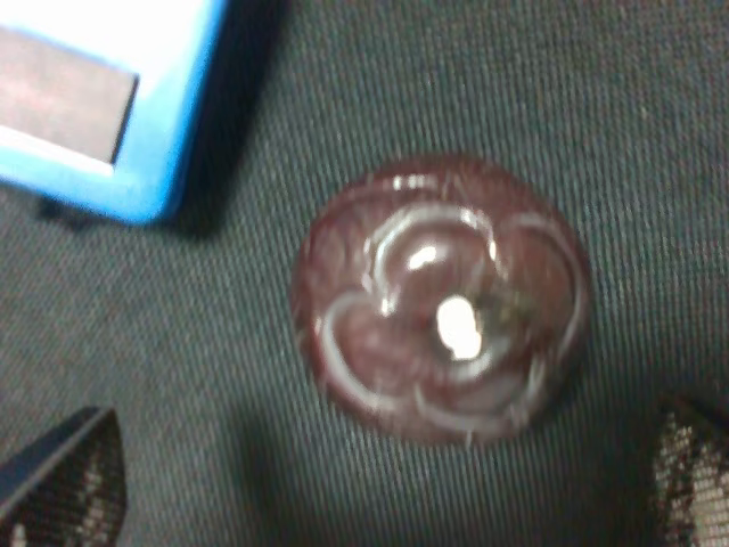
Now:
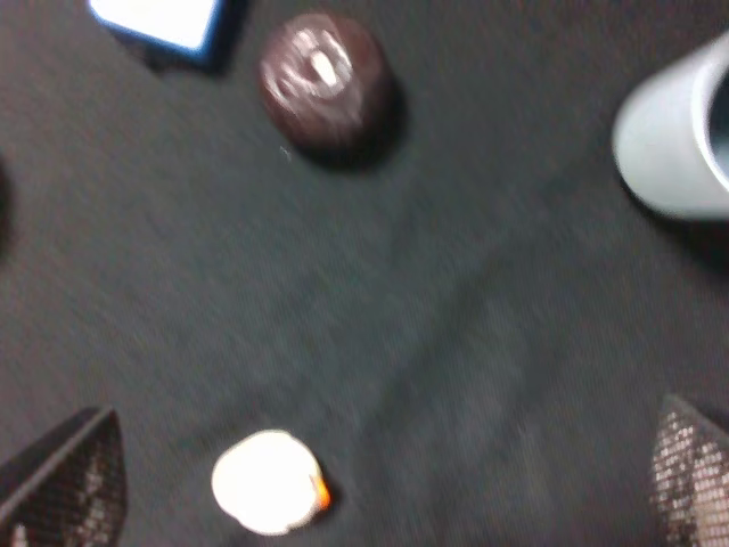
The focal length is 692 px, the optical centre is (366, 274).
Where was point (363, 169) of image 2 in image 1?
hidden
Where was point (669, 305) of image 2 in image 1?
out of view
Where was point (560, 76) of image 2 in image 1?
out of view
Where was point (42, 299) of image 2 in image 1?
out of view
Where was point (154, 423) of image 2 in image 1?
out of view
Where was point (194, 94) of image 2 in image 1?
[146, 265]
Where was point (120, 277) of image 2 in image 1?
out of view
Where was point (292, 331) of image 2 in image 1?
out of view
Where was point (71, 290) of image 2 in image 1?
out of view
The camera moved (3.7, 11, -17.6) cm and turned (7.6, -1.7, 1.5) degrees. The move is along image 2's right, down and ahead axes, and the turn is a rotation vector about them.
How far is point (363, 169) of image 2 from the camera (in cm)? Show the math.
Match in image 1: hidden, so can't triangulate
Estimated depth ≈ 34.1 cm
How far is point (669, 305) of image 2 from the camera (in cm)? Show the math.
Match in image 1: out of view, so can't triangulate
Estimated depth ≈ 34.4 cm
